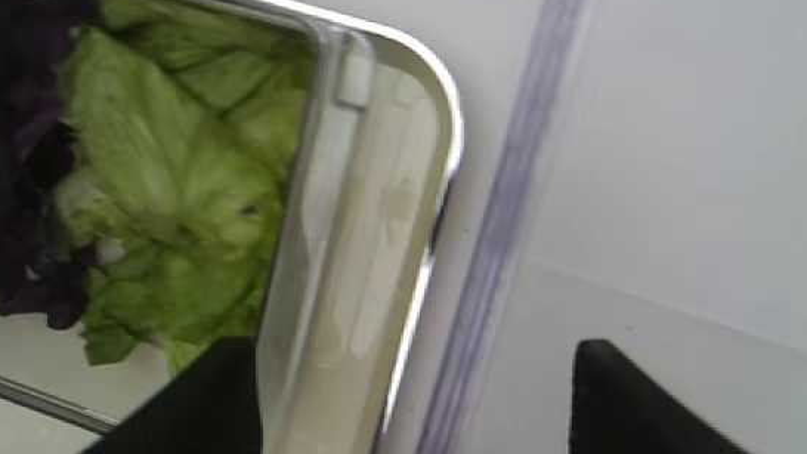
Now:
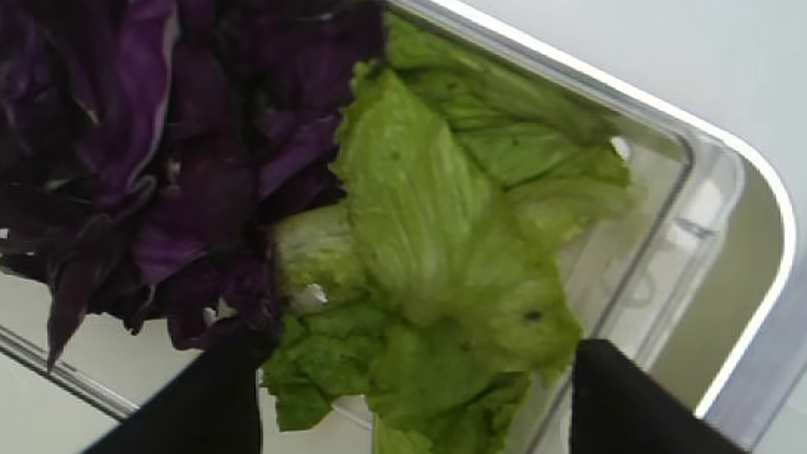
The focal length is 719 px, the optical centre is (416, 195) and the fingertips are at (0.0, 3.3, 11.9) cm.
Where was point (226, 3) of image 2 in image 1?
out of view
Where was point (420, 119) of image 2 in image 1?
[125, 63]
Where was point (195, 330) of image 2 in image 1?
[13, 296]
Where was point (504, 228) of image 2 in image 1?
[216, 143]
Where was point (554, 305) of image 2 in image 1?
[264, 197]
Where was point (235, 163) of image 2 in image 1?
out of view
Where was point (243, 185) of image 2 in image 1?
out of view
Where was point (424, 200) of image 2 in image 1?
[143, 132]
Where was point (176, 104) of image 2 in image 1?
out of view
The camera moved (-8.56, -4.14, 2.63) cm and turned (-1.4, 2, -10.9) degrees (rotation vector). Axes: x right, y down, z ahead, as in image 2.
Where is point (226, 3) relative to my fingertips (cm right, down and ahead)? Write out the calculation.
Match in image 1: out of view, so can't triangulate
Depth by eye ≈ 20.5 cm
Right of the camera = (x - centre x) · depth / focal length = (226 - 416) · 20.5 / 719 = -5.4 cm
Down from the camera = (y - centre y) · depth / focal length = (3 - 195) · 20.5 / 719 = -5.5 cm
Offset = (right, down, depth) - fingertips = (-5.4, -5.5, 20.5) - (0.0, 3.3, 11.9) = (-5.4, -8.8, 8.6) cm
Would the fingertips close on that exact spot? no
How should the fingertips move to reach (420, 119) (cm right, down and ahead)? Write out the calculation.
Match in image 1: (125, 63)
Lens distortion: small
With the camera's turn undone = (125, 63) rotated by (1.4, -2, 10.9) degrees = (126, -13)
Disparity in x = 126 - 420 = -294 px
Pixels from centre = 126 - 416 = -290 px
Depth = (focal length · move right - pixels from centre · move ahead) / disparity = (719 · (-8.56) - (-290) · 2.63) / (-294) = (-6154.64 - (-762.7)) / (-294) = -5391.94 / (-294) = 18.3 cm
Right of the camera = (x - centre x) · depth / focal length = (420 - 416) · 18.3 / 719 = 0.1 cm
Down from the camera = (y - centre y) · depth / focal length = (119 - 195) · 18.3 / 719 = -1.9 cm
Offset = (right, down, depth) - fingertips = (0.1, -1.9, 18.3) - (0.0, 3.3, 11.9) = (0.1, -5.2, 6.4) cm
Would the fingertips close on that exact spot? no
